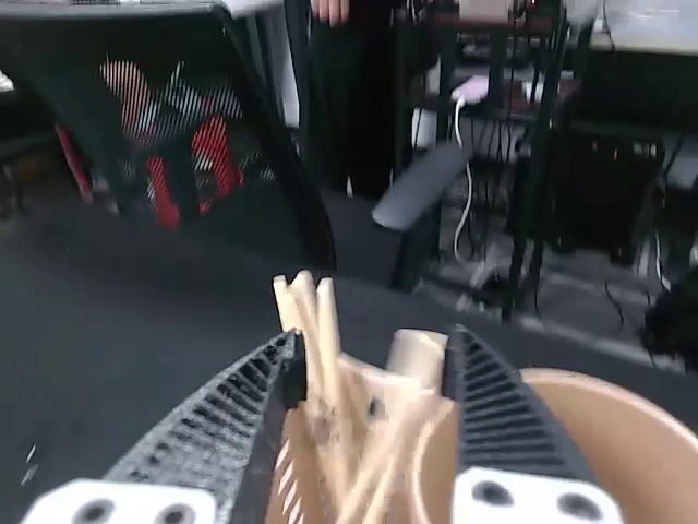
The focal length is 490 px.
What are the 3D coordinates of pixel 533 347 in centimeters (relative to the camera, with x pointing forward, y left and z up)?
(39.5, -13.8, -6.8)

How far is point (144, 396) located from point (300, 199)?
316 mm

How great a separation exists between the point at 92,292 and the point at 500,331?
0.381 m

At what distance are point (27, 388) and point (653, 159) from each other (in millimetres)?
1549

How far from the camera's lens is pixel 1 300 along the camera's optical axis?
1.541ft

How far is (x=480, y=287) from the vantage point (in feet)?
4.691

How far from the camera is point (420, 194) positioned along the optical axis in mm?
696

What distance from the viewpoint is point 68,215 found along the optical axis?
583mm

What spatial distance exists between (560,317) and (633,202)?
0.453 meters

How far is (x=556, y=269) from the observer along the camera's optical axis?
1527 millimetres

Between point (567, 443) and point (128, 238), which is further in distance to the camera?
point (128, 238)

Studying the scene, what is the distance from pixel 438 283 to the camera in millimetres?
1454

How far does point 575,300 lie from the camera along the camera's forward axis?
1.416m

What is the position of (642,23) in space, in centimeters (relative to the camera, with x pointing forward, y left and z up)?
(116.4, -66.6, 56.6)

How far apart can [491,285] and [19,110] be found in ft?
4.729

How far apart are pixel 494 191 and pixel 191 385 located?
1379mm

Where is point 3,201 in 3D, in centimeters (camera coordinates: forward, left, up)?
(171.5, 124.7, 21.3)

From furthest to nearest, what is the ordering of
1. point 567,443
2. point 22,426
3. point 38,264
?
point 38,264 → point 22,426 → point 567,443

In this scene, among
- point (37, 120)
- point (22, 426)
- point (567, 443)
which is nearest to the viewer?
point (567, 443)

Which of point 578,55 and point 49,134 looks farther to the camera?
point 49,134

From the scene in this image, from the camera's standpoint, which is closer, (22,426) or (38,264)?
(22,426)

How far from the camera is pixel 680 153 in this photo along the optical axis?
1.385 m

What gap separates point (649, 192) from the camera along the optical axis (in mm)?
1480
